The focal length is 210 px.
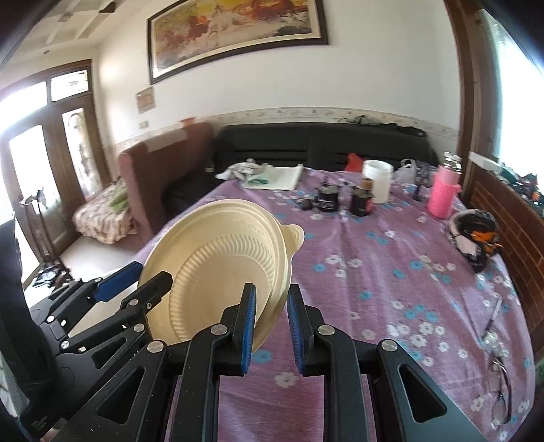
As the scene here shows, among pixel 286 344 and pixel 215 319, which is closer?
pixel 215 319

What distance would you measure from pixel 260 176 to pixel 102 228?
1838 millimetres

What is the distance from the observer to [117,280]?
5.85 inches

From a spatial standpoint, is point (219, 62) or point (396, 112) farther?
point (219, 62)

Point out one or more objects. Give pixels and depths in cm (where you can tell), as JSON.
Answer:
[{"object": "purple flowered cloth", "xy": [391, 272], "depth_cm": 33.5}, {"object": "white tub", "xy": [376, 180], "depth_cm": 49.8}, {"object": "folded cloth", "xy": [275, 175], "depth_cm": 73.1}, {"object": "helmet", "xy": [476, 235]}, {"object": "pink bottle", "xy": [442, 197], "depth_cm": 42.1}]

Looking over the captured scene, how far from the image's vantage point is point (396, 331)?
0.787ft

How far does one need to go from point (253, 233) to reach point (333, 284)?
213 millimetres

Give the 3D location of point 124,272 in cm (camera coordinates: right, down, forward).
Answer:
(-13.2, 3.4, 15.7)

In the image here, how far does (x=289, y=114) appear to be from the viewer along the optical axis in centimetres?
158.5

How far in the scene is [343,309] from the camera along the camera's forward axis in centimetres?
28.4

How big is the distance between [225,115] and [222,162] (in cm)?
52.7

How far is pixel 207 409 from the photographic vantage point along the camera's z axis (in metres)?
0.040

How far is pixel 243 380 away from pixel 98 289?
0.637 ft

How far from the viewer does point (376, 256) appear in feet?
1.213

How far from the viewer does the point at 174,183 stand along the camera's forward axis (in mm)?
1464

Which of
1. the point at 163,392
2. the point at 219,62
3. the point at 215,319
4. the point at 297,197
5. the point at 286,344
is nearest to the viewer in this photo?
the point at 163,392

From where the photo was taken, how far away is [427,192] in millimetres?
563

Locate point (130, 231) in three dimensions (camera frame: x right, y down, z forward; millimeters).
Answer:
(-1146, -27, 1461)
